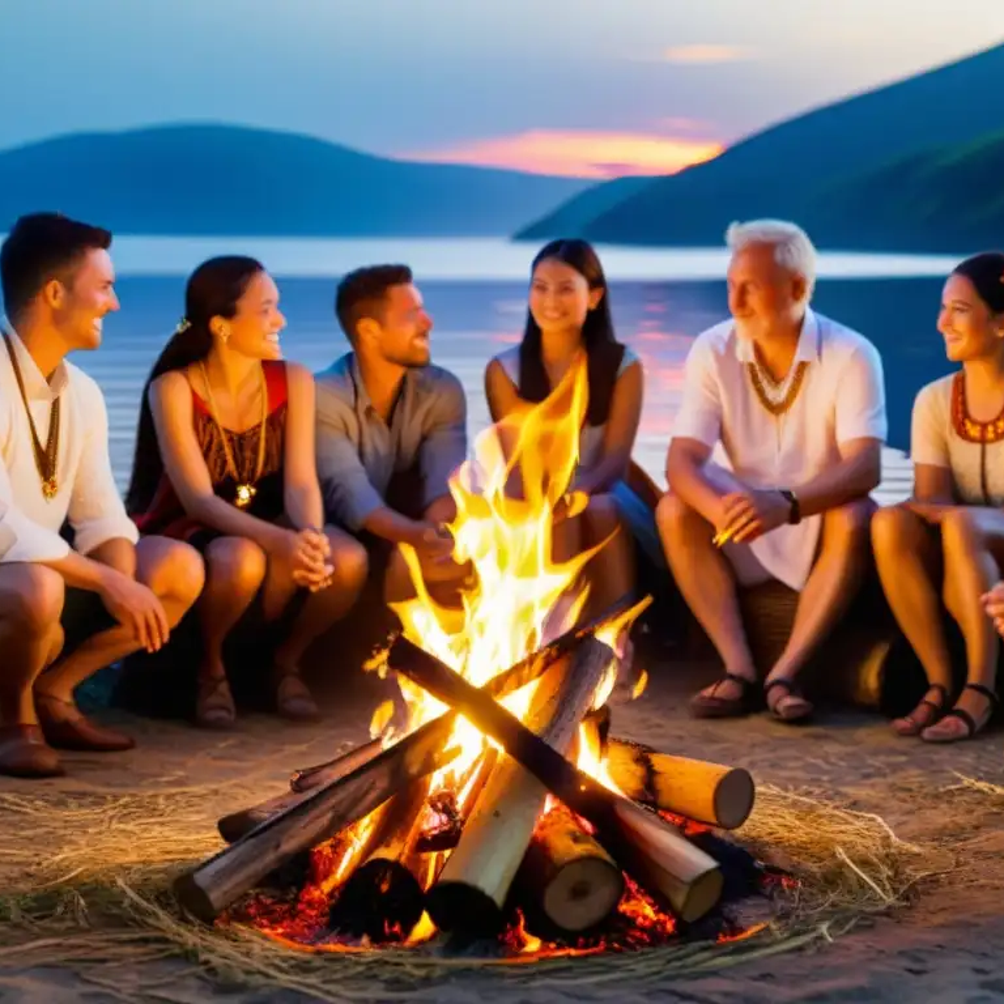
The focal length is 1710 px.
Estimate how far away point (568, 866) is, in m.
3.562
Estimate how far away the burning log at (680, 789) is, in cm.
414.5
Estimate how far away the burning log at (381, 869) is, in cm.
365.4
